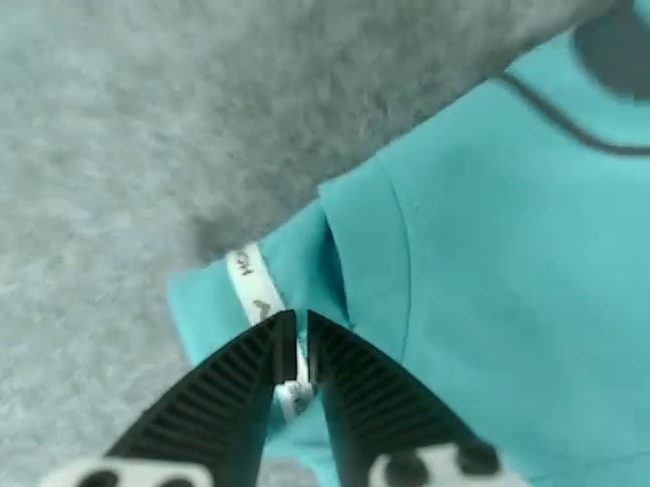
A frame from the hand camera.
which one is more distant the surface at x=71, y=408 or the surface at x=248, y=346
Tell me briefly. The surface at x=71, y=408 is further.
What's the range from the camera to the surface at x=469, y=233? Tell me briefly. Somewhere near 14.6 centimetres.
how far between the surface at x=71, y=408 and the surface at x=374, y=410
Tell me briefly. Approximately 15.2 centimetres.
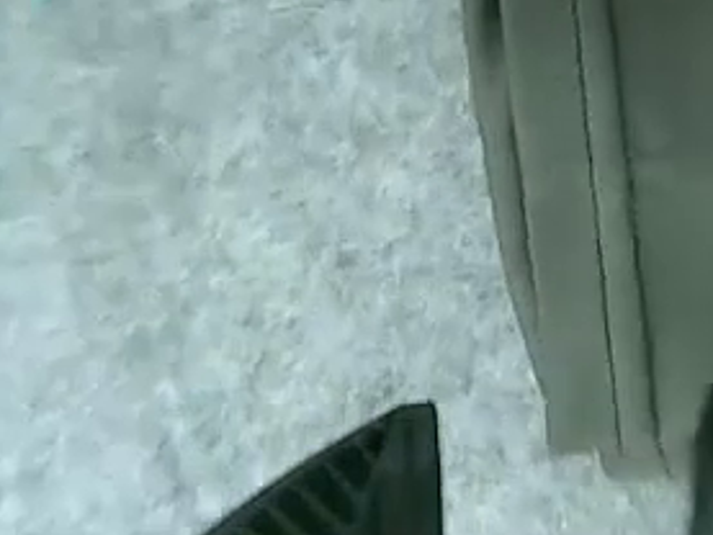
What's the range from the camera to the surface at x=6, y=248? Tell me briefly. Somewhere near 19.4 centimetres.
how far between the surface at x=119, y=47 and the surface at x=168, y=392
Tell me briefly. Approximately 5.9 centimetres.
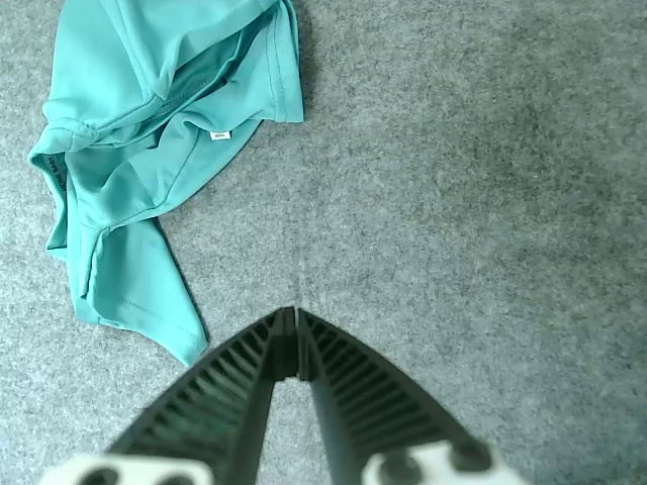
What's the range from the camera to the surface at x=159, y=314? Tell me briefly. Somewhere near 25.0 centimetres.
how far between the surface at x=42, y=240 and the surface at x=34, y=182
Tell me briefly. Approximately 3.4 centimetres.
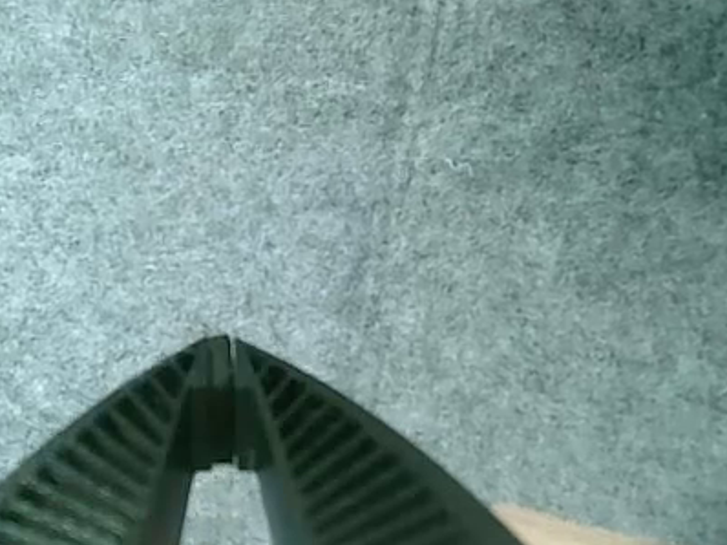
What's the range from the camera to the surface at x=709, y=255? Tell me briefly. Somewhere near 20.1 centimetres.
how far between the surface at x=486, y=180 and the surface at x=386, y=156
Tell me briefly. Approximately 2.4 centimetres.
